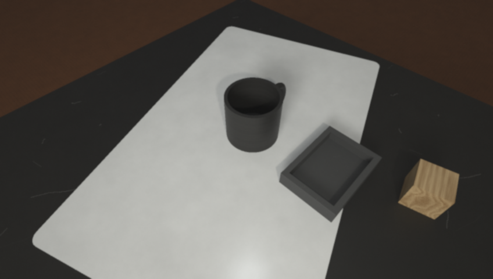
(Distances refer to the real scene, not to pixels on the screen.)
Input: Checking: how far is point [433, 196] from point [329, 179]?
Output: 11.9cm
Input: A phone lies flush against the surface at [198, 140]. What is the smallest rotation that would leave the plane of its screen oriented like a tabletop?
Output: 0 deg
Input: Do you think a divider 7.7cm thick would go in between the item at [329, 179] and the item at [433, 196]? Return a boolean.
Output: False
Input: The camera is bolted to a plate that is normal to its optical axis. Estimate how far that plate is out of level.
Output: 39 deg
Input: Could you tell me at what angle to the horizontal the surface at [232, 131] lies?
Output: 90 deg
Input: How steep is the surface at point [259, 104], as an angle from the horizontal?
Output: 90 deg
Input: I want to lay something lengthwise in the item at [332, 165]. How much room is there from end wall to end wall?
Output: 9.8cm
